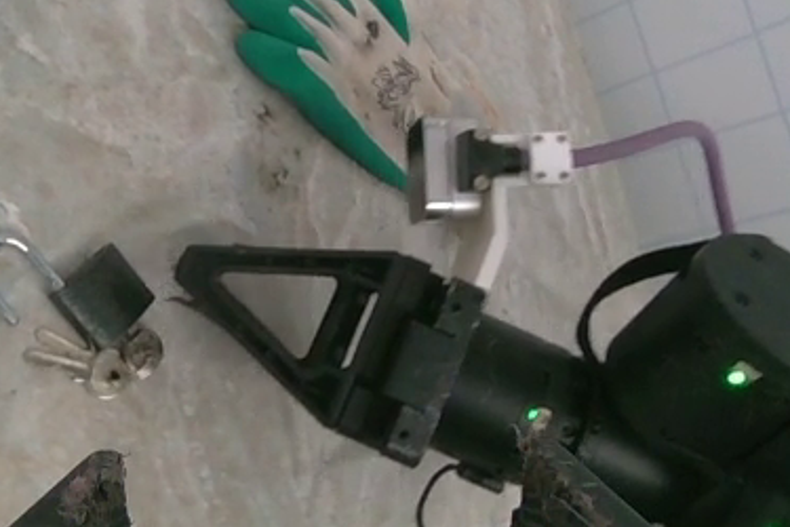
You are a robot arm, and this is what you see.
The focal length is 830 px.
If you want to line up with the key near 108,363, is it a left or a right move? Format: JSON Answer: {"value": "left"}
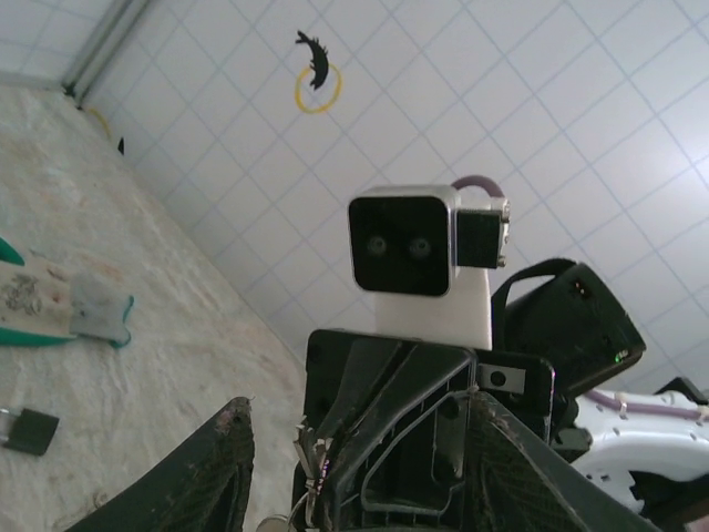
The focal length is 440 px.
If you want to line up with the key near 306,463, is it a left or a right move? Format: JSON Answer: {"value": "left"}
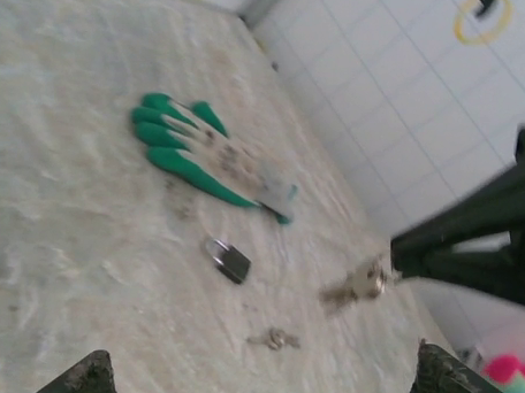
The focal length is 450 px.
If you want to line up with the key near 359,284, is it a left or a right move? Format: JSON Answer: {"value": "right"}
